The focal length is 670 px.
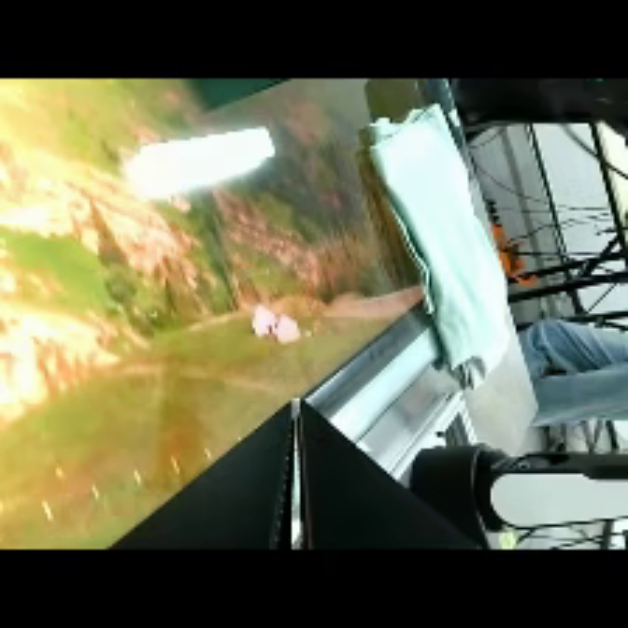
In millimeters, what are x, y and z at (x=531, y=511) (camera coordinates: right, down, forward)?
(229, 180, 647)

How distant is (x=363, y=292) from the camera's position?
759mm

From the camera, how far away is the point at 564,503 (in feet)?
2.069

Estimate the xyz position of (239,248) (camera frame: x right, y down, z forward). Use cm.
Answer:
(-4.6, -6.7, 58.8)

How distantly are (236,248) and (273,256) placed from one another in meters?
0.052

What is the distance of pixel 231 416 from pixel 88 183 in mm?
210

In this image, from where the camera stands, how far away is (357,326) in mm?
739

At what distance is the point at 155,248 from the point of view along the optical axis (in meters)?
0.503

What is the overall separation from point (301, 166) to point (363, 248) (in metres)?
0.131

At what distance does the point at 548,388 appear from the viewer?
2.477 metres

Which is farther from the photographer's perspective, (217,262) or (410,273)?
(410,273)

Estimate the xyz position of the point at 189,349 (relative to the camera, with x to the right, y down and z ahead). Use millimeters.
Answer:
(-79, 19, 517)

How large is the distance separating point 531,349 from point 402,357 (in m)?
1.902

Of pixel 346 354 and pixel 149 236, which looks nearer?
pixel 149 236

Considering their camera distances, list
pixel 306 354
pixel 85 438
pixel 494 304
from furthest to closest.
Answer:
pixel 494 304 → pixel 306 354 → pixel 85 438

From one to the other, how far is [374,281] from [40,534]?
19.44 inches

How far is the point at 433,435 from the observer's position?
798 millimetres

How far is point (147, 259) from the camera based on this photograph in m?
0.494

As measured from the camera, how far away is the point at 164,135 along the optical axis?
1.737 ft

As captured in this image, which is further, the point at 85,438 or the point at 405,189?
the point at 405,189

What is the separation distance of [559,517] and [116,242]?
18.57 inches

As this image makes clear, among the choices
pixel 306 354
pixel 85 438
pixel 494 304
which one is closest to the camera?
pixel 85 438

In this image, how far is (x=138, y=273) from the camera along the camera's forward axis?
1.592 feet
